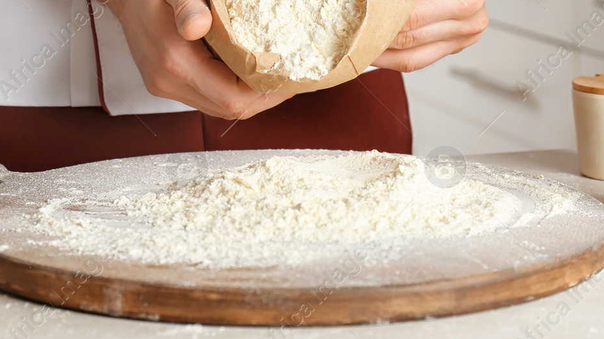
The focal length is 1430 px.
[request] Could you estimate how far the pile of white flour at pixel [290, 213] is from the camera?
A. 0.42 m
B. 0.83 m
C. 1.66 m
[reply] B. 0.83 m
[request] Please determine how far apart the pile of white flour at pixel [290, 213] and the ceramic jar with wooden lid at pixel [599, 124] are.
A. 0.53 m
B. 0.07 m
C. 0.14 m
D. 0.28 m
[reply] D. 0.28 m
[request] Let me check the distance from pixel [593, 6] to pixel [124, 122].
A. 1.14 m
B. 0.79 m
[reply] B. 0.79 m
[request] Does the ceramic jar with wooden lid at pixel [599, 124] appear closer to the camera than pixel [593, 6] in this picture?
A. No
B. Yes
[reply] B. Yes
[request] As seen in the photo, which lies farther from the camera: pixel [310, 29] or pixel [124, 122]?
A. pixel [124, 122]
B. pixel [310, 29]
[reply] A. pixel [124, 122]
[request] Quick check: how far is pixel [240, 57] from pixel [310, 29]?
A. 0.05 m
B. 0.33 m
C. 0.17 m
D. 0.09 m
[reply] A. 0.05 m
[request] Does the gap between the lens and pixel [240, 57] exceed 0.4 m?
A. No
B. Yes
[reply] B. Yes
